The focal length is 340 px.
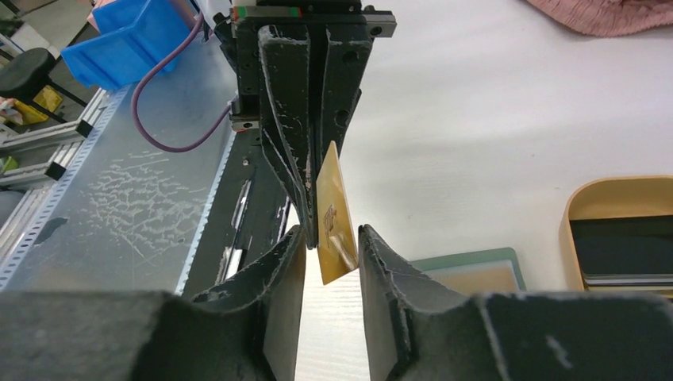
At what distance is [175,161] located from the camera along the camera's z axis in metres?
0.543

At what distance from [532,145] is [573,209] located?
9.4 centimetres

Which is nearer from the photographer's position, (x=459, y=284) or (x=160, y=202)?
(x=459, y=284)

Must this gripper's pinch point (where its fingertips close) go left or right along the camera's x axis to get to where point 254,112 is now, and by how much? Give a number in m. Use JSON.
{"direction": "left", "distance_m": 0.051}

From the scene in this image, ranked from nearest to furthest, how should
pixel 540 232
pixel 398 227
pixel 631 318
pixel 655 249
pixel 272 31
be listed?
pixel 631 318, pixel 272 31, pixel 655 249, pixel 540 232, pixel 398 227

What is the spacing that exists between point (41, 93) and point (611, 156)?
3710 millimetres

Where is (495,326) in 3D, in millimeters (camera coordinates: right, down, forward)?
(15, 12, 31)

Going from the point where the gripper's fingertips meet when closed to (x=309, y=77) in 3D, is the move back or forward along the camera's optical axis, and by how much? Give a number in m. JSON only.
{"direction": "forward", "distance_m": 0.021}

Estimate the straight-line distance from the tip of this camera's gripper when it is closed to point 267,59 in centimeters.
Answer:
8.0

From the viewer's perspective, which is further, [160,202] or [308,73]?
[160,202]

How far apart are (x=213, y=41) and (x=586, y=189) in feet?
2.403

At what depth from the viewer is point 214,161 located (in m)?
0.508

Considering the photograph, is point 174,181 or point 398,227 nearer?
point 398,227

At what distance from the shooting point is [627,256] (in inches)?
9.88

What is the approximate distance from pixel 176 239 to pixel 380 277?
1.389 feet

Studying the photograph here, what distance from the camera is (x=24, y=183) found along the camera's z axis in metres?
0.657

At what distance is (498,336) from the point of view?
31 mm

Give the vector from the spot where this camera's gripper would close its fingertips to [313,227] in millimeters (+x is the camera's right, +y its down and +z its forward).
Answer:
(-11, 4, 47)

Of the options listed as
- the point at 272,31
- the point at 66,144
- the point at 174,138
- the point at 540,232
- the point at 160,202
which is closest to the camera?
the point at 272,31

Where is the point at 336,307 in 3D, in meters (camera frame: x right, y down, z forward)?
(0.001, 0.111, 0.329)

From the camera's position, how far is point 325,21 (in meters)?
0.154

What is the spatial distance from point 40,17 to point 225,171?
223.96 inches

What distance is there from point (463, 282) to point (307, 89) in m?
0.218

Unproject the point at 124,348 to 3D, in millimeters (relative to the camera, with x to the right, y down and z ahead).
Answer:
(-19, 14, 30)

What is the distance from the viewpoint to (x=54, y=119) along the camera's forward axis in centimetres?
263.9

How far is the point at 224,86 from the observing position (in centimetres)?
61.8

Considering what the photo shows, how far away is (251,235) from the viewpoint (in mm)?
412
